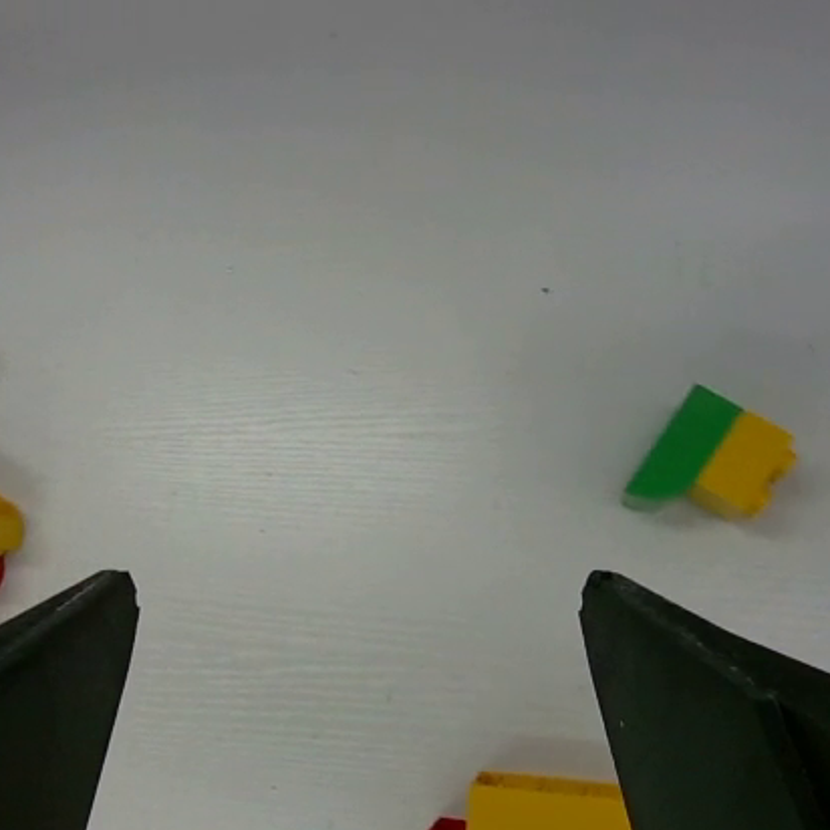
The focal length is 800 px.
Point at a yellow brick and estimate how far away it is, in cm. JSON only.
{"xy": [756, 452], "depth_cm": 27.4}
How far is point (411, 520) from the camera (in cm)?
33.5
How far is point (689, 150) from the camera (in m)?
0.331
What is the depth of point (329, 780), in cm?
32.5
